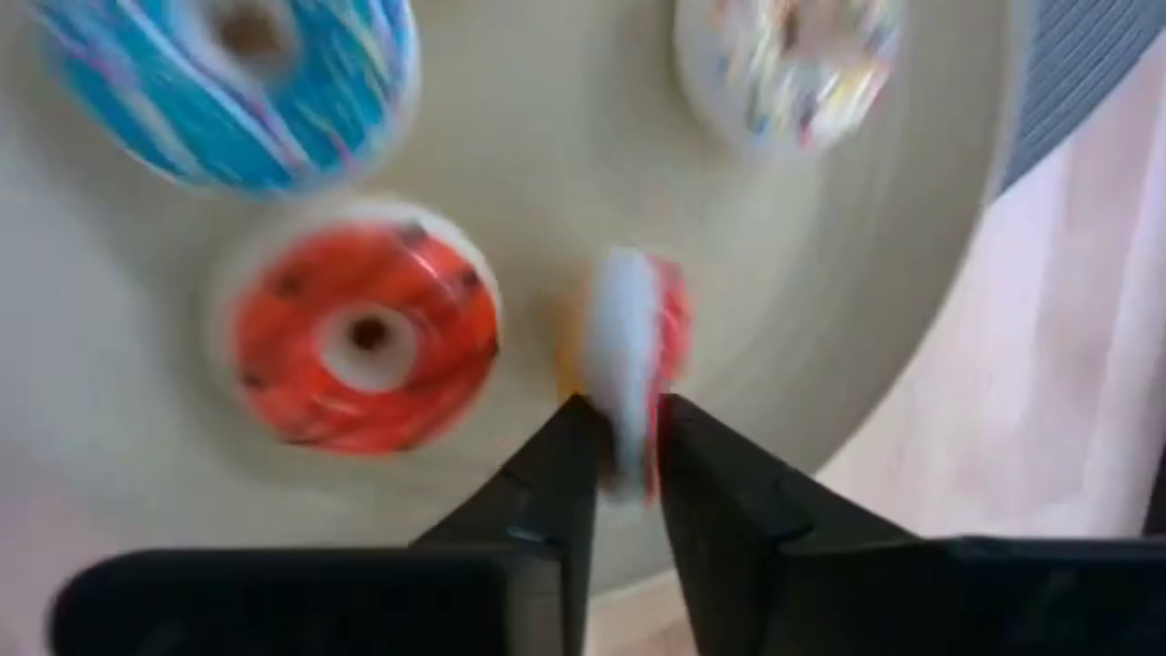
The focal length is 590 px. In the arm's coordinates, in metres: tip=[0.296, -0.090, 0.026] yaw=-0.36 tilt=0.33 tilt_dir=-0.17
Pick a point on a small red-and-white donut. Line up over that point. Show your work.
Small red-and-white donut: at (627, 365)
Spot straight below the gripper: (586, 370)
Error right in the image ~ -0.006 m, after correcting for the viewing angle (in raw pixels, the point is right of the landing spot)
Error up in the image ~ 0.016 m
Image right, in the arm's axes = (cos(yaw), sin(yaw)) = (cos(-0.36), sin(-0.36)) = (0.936, -0.352)
Image up, in the arm's axes = (-sin(yaw), cos(yaw)) = (0.352, 0.936)
Move = error right * image right + error up * image up = -0.006 * (0.936, -0.352) + 0.016 * (0.352, 0.936) = (0.000, 0.017) m
New position = tip + move = (0.296, -0.090) + (0.000, 0.017) = (0.296, -0.073) m
Distance to move = sqrt(0.000**2 + 0.017**2) = 0.017 m
Already lined up (within 0.02 m)? 0.017 < 0.02, so yes
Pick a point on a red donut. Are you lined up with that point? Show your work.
Red donut: at (365, 336)
Spot straight below the gripper: (586, 370)
Error right in the image ~ -0.046 m
Error up in the image ~ 0.019 m
Image right, in the arm's axes = (cos(yaw), sin(yaw)) = (cos(-0.36), sin(-0.36)) = (0.936, -0.352)
Image up, in the arm's axes = (-sin(yaw), cos(yaw)) = (0.352, 0.936)
Move = error right * image right + error up * image up = -0.046 * (0.936, -0.352) + 0.019 * (0.352, 0.936) = (-0.036, 0.034) m
New position = tip + move = (0.296, -0.090) + (-0.036, 0.034) = (0.260, -0.056) m
Distance to move = sqrt((-0.036)**2 + 0.034**2) = 0.050 m
Lined up (within 0.02 m)? 0.050 >= 0.02, so no
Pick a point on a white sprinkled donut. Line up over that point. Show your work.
White sprinkled donut: at (786, 66)
Spot straight below the gripper: (586, 370)
Error right in the image ~ 0.035 m
Error up in the image ~ 0.064 m
Image right, in the arm's axes = (cos(yaw), sin(yaw)) = (cos(-0.36), sin(-0.36)) = (0.936, -0.352)
Image up, in the arm's axes = (-sin(yaw), cos(yaw)) = (0.352, 0.936)
Move = error right * image right + error up * image up = 0.035 * (0.936, -0.352) + 0.064 * (0.352, 0.936) = (0.055, 0.048) m
New position = tip + move = (0.296, -0.090) + (0.055, 0.048) = (0.351, -0.042) m
Distance to move = sqrt(0.055**2 + 0.048**2) = 0.073 m
Already lined up (within 0.02 m)? 0.073 >= 0.02, so no
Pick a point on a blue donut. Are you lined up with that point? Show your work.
Blue donut: at (230, 73)
Spot straight below the gripper: (586, 370)
Error right in the image ~ -0.060 m
Error up in the image ~ 0.060 m
Image right, in the arm's axes = (cos(yaw), sin(yaw)) = (cos(-0.36), sin(-0.36)) = (0.936, -0.352)
Image up, in the arm's axes = (-sin(yaw), cos(yaw)) = (0.352, 0.936)
Move = error right * image right + error up * image up = -0.060 * (0.936, -0.352) + 0.060 * (0.352, 0.936) = (-0.035, 0.077) m
New position = tip + move = (0.296, -0.090) + (-0.035, 0.077) = (0.261, -0.013) m
Distance to move = sqrt((-0.035)**2 + 0.077**2) = 0.085 m
Lined up (within 0.02 m)? 0.085 >= 0.02, so no
